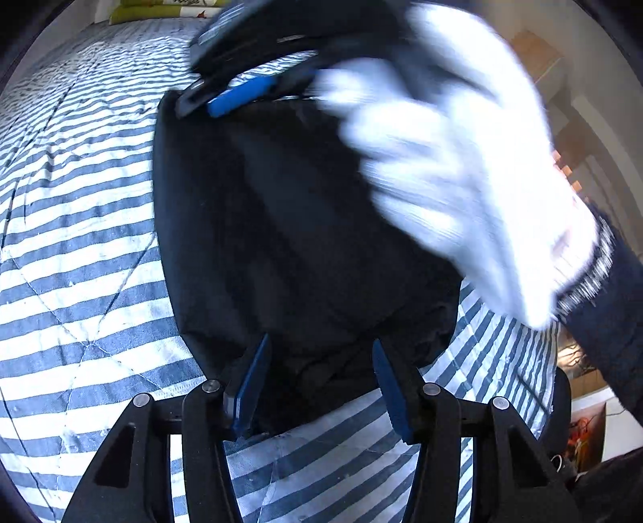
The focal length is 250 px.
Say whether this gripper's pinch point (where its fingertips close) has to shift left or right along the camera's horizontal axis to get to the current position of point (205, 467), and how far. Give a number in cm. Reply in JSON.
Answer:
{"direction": "left", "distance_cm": 2.6}

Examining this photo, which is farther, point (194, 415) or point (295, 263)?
point (295, 263)

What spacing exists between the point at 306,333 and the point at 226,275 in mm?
49

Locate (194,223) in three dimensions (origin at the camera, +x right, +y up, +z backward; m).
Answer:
(-0.069, 0.027, -0.121)

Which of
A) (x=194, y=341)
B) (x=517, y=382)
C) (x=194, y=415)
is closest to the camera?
(x=194, y=415)

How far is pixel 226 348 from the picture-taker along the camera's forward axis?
108 millimetres

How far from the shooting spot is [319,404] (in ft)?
0.37

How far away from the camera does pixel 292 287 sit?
0.425 ft

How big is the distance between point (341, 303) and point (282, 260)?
4.0cm

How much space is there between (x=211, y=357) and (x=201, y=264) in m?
0.05

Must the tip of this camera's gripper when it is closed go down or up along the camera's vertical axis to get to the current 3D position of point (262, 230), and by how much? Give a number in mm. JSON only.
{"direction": "up", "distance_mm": 58}

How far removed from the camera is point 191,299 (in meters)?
0.11

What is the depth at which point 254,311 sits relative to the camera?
119 mm

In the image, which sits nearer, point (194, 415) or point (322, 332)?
point (194, 415)

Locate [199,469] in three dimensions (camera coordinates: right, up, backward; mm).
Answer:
(-28, -44, -37)

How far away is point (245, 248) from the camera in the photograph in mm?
126

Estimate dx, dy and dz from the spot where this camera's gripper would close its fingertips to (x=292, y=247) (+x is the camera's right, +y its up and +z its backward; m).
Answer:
(-0.016, 0.049, -0.005)

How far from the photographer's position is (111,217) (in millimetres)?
115

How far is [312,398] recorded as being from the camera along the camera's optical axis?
112 mm

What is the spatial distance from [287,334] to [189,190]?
0.322ft

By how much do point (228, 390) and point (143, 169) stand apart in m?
0.17

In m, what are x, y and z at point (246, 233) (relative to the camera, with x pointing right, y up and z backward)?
(-0.041, 0.022, -0.129)

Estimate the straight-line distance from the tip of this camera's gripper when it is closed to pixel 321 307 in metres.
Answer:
0.02

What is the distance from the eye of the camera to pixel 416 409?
0.06 meters

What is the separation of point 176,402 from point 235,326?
0.173ft

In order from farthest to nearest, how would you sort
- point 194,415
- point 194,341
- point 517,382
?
point 517,382 > point 194,341 > point 194,415

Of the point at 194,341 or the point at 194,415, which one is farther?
the point at 194,341
